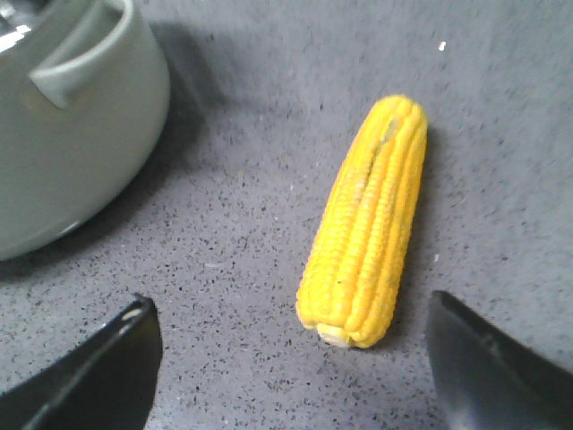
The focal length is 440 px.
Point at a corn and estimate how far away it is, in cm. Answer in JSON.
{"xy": [346, 293], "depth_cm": 20.6}
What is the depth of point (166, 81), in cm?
33.3
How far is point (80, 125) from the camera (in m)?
0.254
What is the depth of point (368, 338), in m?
0.208
